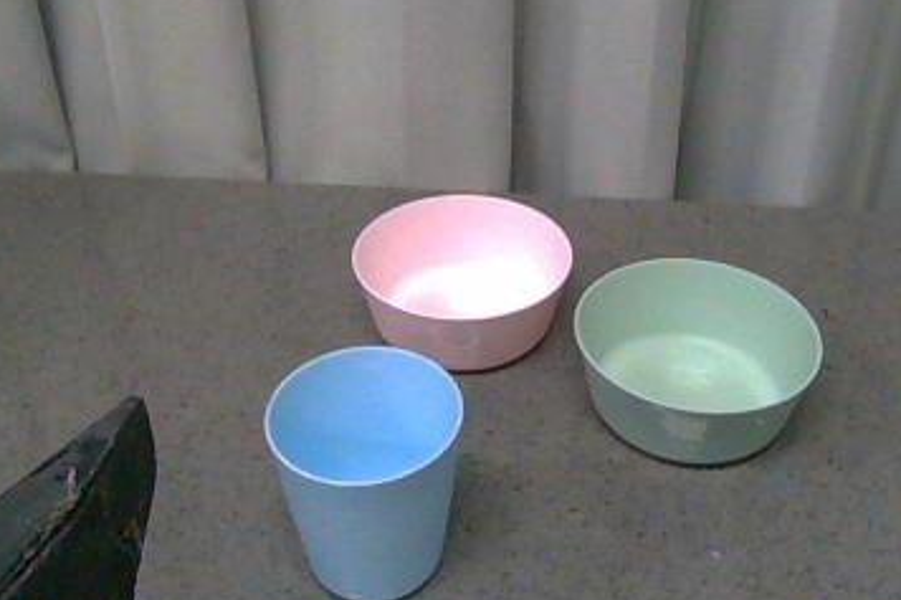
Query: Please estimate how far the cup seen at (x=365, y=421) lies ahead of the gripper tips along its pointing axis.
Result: around 24.9 centimeters
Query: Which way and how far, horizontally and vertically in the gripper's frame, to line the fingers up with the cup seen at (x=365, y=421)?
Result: left: 5.1 centimeters / down: 22.8 centimeters
